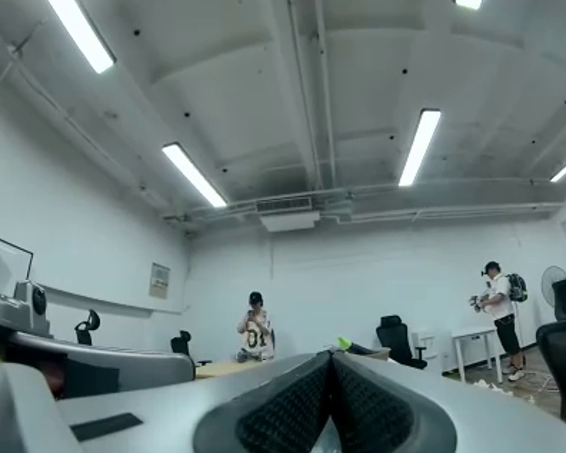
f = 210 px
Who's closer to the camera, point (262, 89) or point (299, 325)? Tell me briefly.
Closer: point (262, 89)

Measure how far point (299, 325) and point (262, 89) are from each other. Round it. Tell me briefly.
Approximately 3.4 m.

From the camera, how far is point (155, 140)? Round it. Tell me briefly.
Close to 2.7 m.

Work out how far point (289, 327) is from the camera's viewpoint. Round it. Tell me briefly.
Maybe 3.4 m.

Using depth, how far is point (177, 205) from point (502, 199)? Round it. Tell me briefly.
Around 6.3 m.

